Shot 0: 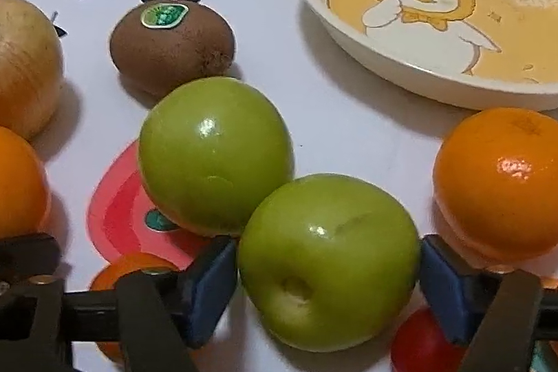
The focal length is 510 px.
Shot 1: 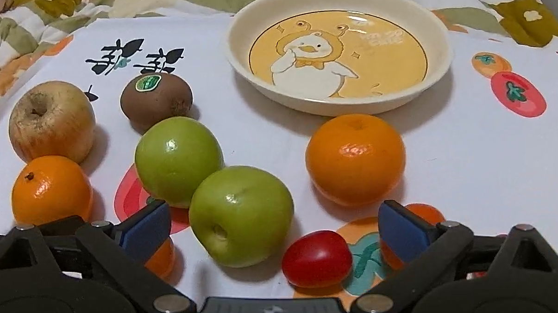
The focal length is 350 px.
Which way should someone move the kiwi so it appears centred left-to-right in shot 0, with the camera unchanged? right
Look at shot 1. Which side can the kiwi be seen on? left
